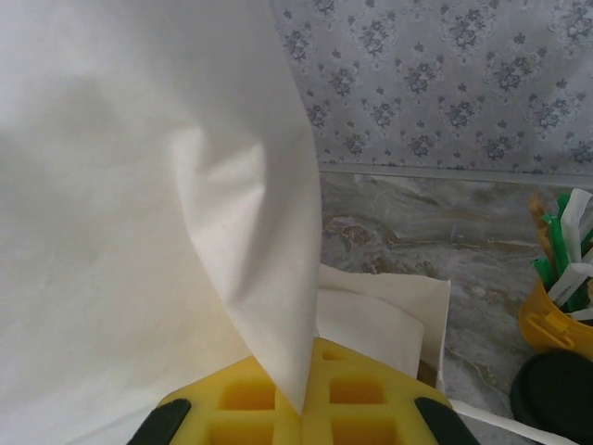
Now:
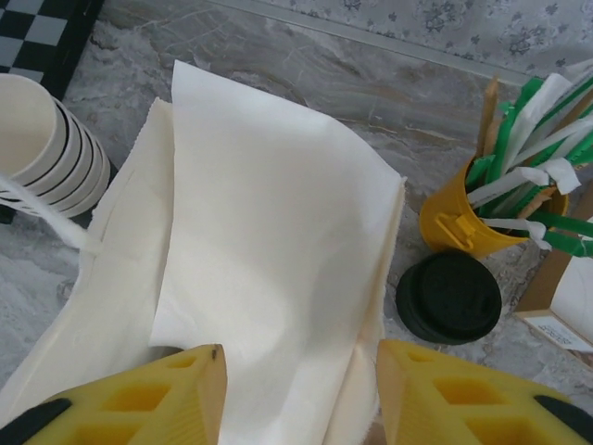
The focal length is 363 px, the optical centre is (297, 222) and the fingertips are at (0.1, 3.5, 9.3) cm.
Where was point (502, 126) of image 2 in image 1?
[551, 232]
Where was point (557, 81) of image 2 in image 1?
[579, 194]
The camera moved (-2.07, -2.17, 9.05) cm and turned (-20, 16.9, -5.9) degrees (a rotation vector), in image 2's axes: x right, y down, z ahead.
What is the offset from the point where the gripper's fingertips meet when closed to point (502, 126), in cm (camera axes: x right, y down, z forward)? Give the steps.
In image 1: (551, 232)
Lens distortion: small
With the camera's turn undone = (551, 232) rotated by (20, -16.9, 5.9) degrees = (425, 127)
Shift in x = 425 - 502 = -77 px
Pixels from centre = 425 - 297 = 128 px
Depth = (focal length · move right - pixels from centre · move ahead) / shift = (363 · (-2.07) - 128 · 9.05) / (-77) = (-751.41 - 1158.4) / (-77) = -1909.81 / (-77) = 24.8 cm
Right of the camera ≈ 14.2 cm
Down from the camera ≈ -6.7 cm
Offset = (right, down, depth) - fingertips = (14.2, -6.7, 24.8) - (0.1, 3.5, 9.3) = (14.1, -10.2, 15.5) cm
Between the fingers? no
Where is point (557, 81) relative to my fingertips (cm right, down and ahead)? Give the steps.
In image 1: (579, 194)
Lens distortion: small
With the camera's turn undone = (579, 194) rotated by (20, -16.9, 5.9) degrees = (456, 96)
Shift in x = 456 - 557 = -101 px
Pixels from centre = 456 - 297 = 159 px
Depth = (focal length · move right - pixels from centre · move ahead) / shift = (363 · (-2.07) - 159 · 9.05) / (-101) = (-751.41 - 1438.95) / (-101) = -2190.36 / (-101) = 21.7 cm
Right of the camera ≈ 15.7 cm
Down from the camera ≈ -8.6 cm
Offset = (right, down, depth) - fingertips = (15.7, -8.6, 21.7) - (0.1, 3.5, 9.3) = (15.6, -12.1, 12.4) cm
Between the fingers? no
